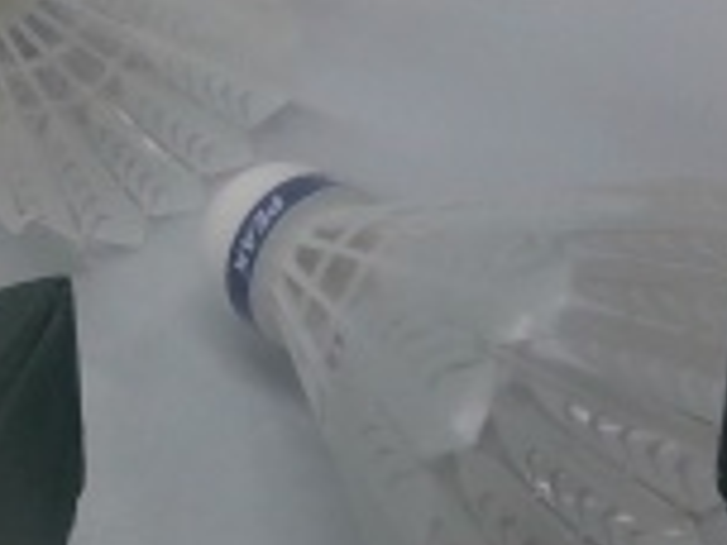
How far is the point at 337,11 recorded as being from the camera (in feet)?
0.678

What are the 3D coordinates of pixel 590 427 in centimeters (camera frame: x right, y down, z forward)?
(3.2, 2.2, 15.0)

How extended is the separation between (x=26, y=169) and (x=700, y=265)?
0.386ft

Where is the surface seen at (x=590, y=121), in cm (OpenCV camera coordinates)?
(3.9, -2.6, 18.3)

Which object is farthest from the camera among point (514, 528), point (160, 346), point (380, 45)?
point (380, 45)

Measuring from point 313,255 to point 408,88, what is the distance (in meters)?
0.055

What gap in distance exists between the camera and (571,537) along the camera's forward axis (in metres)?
0.142

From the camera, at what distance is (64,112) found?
195mm

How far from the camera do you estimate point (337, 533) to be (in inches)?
5.63

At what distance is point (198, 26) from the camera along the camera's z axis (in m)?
0.203

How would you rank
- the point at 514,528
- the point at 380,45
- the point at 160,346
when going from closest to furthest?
1. the point at 514,528
2. the point at 160,346
3. the point at 380,45

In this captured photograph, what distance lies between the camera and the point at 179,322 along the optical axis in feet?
0.545

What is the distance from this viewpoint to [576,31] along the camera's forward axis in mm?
196

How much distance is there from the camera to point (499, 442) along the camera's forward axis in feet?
0.493

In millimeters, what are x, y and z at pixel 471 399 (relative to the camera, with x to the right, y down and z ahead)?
(15, 18, 151)

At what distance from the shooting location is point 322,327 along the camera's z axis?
0.151 m

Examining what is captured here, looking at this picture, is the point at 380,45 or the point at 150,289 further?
the point at 380,45

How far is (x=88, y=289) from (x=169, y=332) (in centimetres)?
1.8

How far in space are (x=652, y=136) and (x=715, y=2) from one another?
0.035 m

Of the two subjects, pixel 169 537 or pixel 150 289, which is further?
pixel 150 289

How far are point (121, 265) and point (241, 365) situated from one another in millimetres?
31

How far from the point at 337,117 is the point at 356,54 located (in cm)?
1.6
